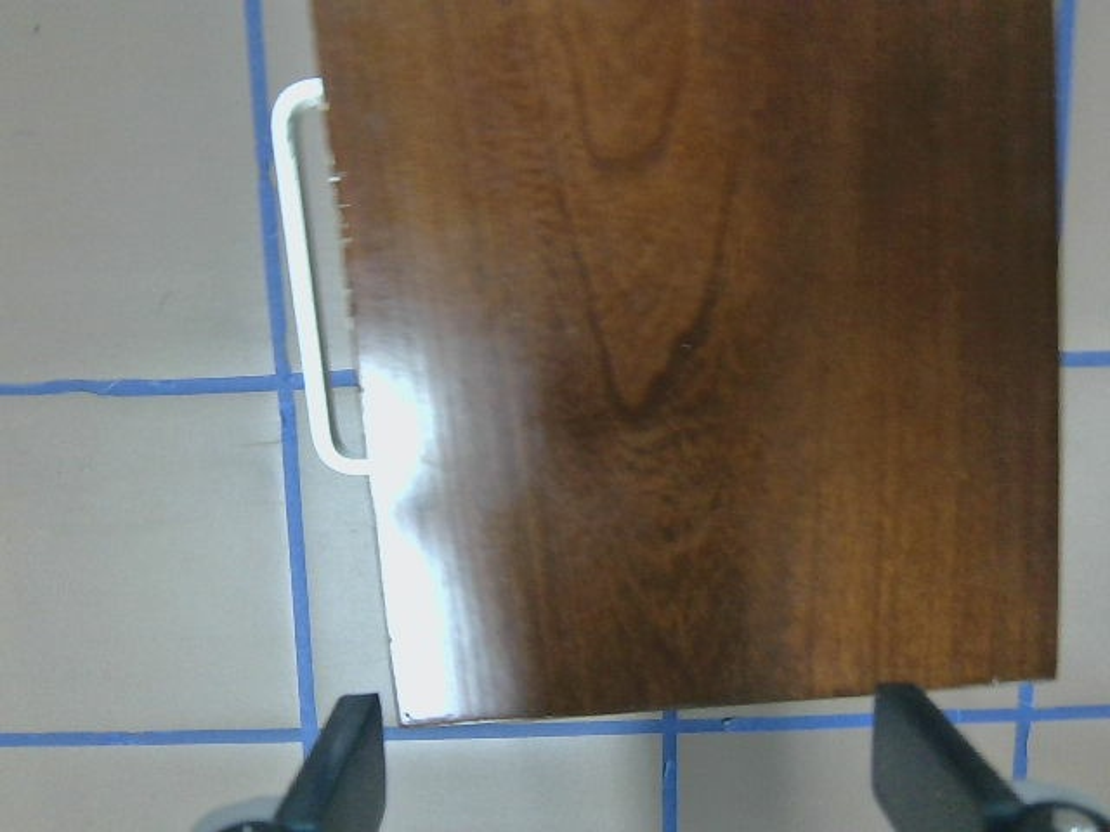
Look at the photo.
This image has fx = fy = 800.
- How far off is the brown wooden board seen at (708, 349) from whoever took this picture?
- Maybe 11.7 inches.
